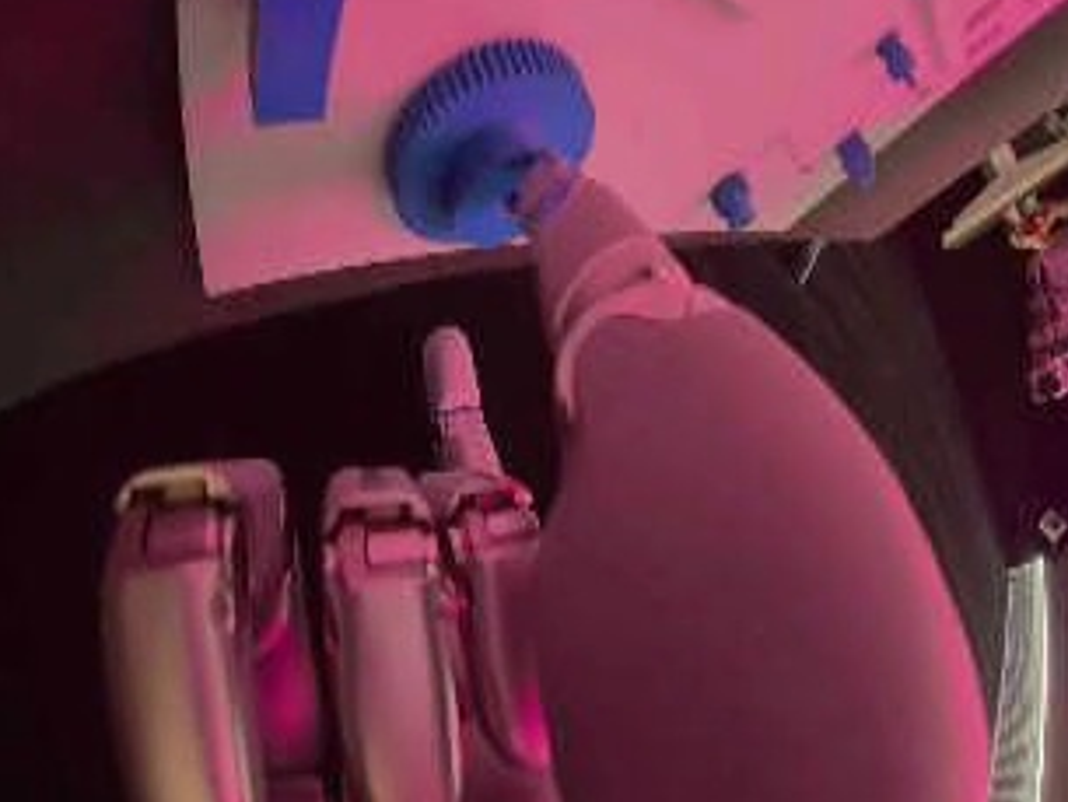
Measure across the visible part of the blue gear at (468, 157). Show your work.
Real size ≈ 5.5 cm
Edge pixels: (408, 224), (563, 53)
Apparent size = √((563 - 408)² + (224 - 53)²) = 231 px
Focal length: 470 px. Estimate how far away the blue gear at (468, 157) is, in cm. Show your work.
Depth = focal length · real size / apparent size = 470 · 5.5 / 231 = 11.2 cm
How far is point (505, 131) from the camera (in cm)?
10.8
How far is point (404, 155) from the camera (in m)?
0.10
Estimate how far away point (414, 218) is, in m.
0.12
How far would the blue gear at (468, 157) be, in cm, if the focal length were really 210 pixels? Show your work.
Depth = focal length · real size / apparent size = 210 · 5.5 / 231 = 5.0 cm
